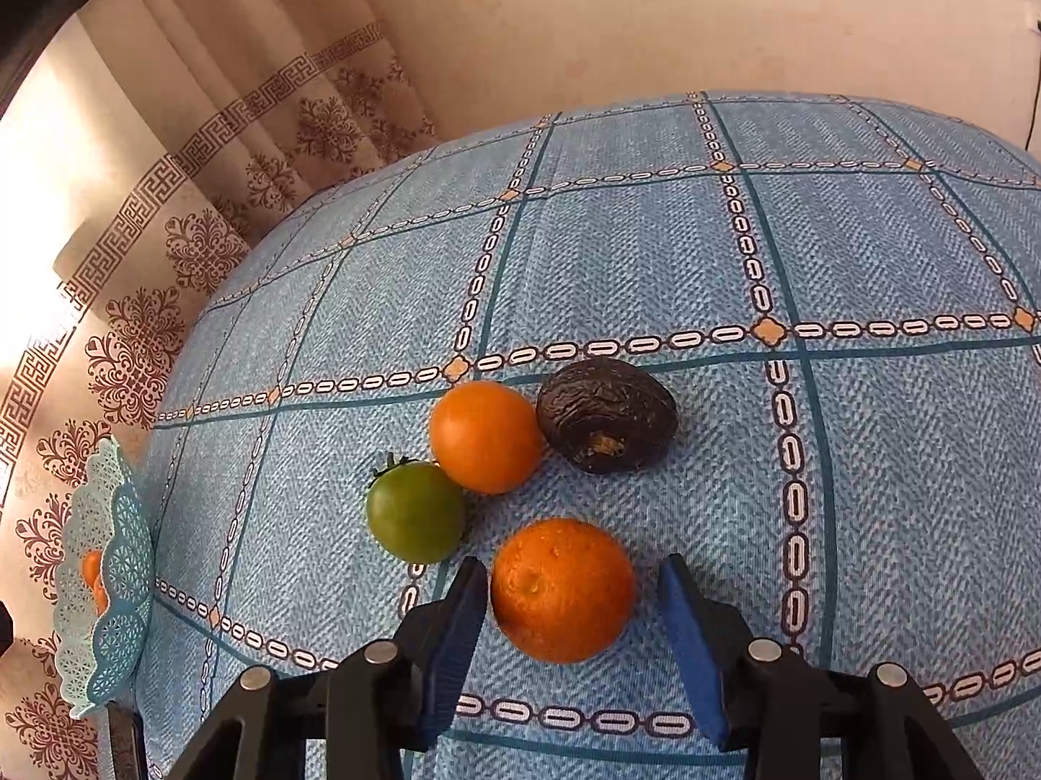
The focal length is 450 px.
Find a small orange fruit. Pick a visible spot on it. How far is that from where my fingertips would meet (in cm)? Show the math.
Where the fingertips would meet: at (576, 575), depth ≈ 12.9 cm
Small orange fruit: at (562, 577), depth ≈ 10.4 cm
Ahead = object depth - fingertip depth = 10.4 - 12.9 = -2.5 cm
Right of the fingertips ≈ -0.4 cm
Down from the fingertips ≈ -0.7 cm
Straight-line distance = sqrt(ahead^2 + right^2 + down^2) = sqrt((-2.5)^2 + (-0.4)^2 + (-0.7)^2) = 2.6 cm
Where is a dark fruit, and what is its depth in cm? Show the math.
Position in the image: (603, 411)
Edges: (536, 415), (677, 415)
Span in pixels = 677 - 536 = 141 px
Real span ≈ 4.0 cm
Distance = focal length * real span / span in pixels = 450 * 4.0 / 141 = 12.8 cm
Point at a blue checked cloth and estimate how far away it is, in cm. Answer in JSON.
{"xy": [895, 336], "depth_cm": 13.1}
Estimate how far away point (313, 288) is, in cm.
25.0
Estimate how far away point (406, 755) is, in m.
0.118
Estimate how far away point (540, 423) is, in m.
0.132
